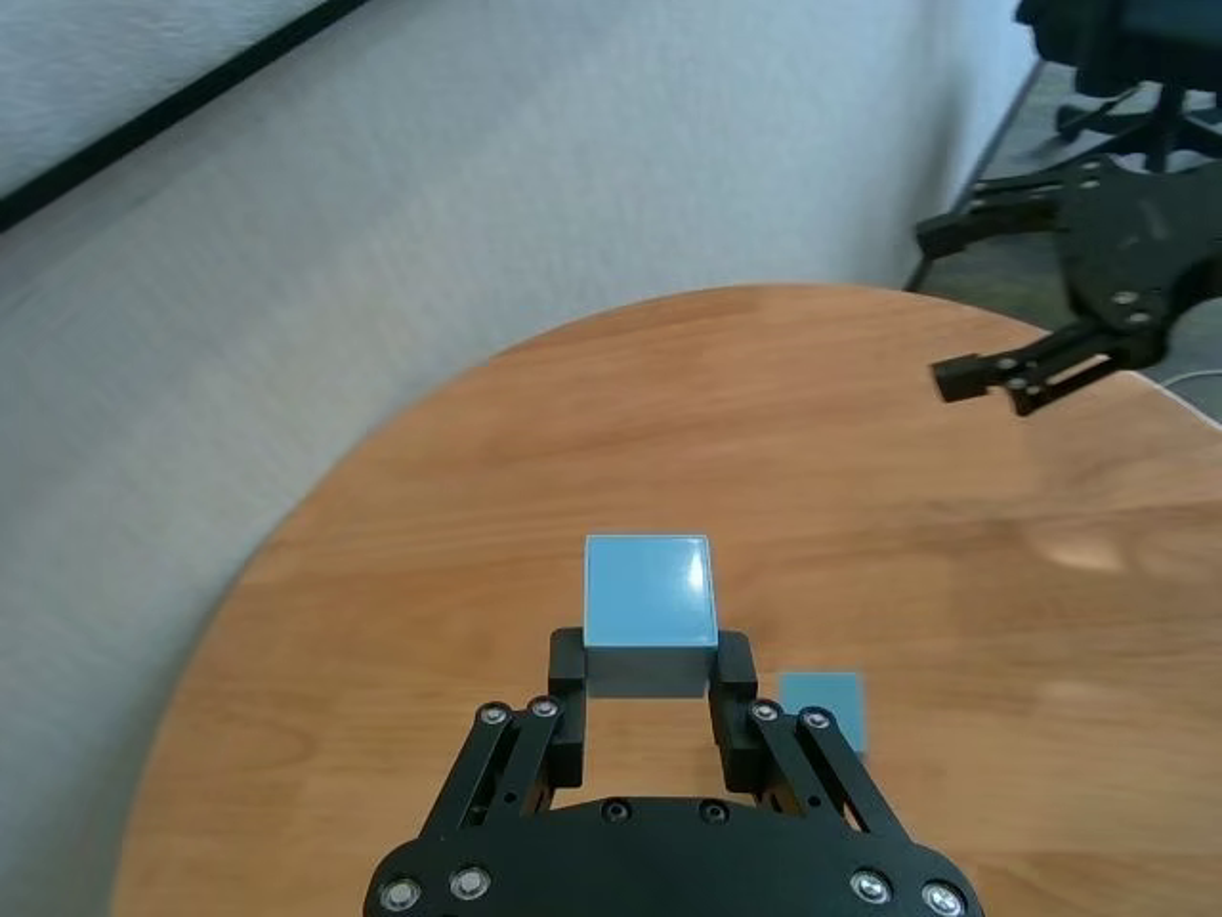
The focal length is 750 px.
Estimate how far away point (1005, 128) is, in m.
1.88
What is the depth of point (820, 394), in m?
0.46
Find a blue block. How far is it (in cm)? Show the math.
Position in the image: (652, 616)
Edge pixels: (651, 535), (651, 696)
Span in the image = 696 − 535 = 161 px
Actual span ≈ 3.8 cm
Depth = focal length × actual span ÷ span in the image = 750 × 3.8 ÷ 161 = 17.7 cm
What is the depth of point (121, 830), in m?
0.48
